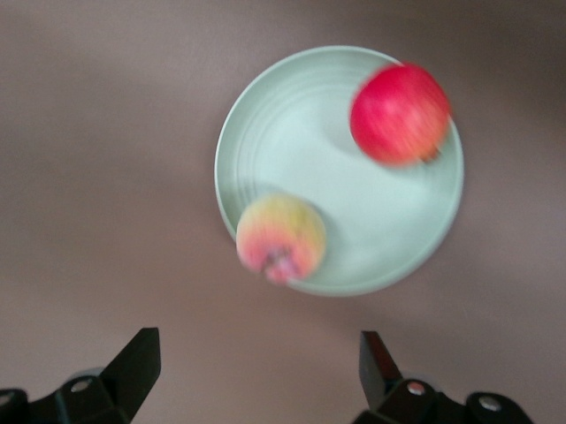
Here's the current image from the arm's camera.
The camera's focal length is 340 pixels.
How far apart are the jaw tips and the plate at 354,230?
(A) 0.394 m
(B) 0.201 m
(C) 0.103 m
B

What distance along the pointing axis separates the jaws from the red fruit at 398,114?
(A) 0.233 m
(B) 0.109 m
B

side-to-side offset of the red fruit at 398,114 from fingertips
(A) right 0.098 m
(B) left 0.098 m
A

